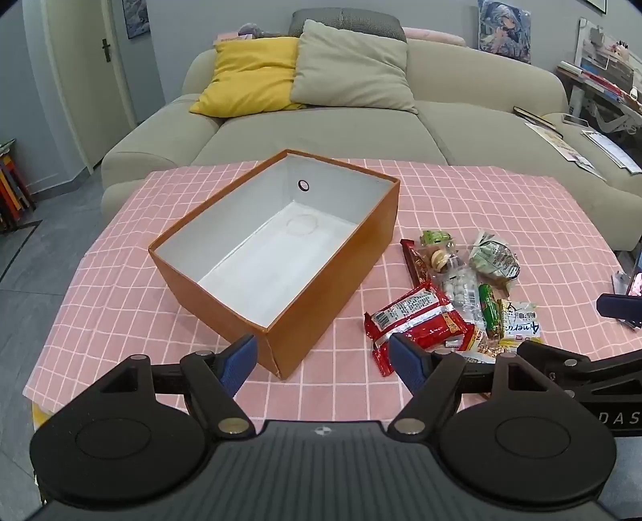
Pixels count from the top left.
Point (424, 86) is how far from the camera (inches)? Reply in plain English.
The camera is 41.6 inches from point (424, 86).
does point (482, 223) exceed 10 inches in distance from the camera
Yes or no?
yes
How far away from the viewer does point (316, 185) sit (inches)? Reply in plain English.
The camera is 20.0 inches from point (316, 185).
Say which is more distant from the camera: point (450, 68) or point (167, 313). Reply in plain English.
Point (450, 68), I'd say.
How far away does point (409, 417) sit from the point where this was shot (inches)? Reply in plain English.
2.5 inches from the camera.
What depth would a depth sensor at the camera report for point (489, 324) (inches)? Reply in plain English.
Depth: 13.9 inches.
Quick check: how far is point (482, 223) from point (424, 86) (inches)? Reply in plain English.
Just about 35.0 inches.
